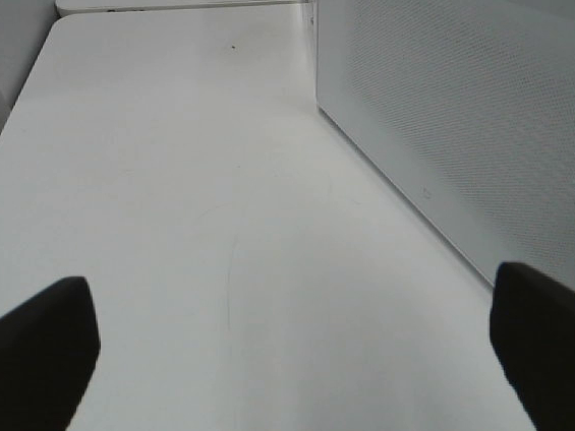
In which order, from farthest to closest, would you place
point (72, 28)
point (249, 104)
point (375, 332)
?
1. point (72, 28)
2. point (249, 104)
3. point (375, 332)

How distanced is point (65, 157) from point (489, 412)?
0.441 metres

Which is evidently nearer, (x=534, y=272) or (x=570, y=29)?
(x=534, y=272)

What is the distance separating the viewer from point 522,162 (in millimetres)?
305

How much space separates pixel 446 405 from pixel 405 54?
0.815ft

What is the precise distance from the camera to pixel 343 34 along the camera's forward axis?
0.430 metres

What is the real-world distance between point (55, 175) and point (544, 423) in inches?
19.28

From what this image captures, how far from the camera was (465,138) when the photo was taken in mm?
344

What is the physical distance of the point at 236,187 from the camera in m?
0.477

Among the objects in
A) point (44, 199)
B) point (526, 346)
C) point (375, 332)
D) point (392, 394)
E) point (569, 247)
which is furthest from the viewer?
point (44, 199)

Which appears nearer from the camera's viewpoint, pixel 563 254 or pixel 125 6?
pixel 563 254

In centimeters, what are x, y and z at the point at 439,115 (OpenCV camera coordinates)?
(10.9, -7.2, 35.8)

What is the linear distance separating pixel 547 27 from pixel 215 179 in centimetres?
31.4

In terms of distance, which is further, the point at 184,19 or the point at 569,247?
the point at 184,19

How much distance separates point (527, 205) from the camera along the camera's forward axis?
317 millimetres

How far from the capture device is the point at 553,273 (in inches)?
12.63

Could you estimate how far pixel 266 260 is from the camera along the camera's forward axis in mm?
424

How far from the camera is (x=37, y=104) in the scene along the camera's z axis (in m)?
0.570

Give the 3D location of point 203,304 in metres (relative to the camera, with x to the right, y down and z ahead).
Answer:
(-0.066, 0.070, 0.401)

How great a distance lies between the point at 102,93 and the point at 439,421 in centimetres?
48.2

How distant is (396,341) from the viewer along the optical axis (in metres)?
0.376

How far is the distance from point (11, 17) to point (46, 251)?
0.325m

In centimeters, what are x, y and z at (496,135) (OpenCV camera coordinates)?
(13.2, -5.1, 31.6)
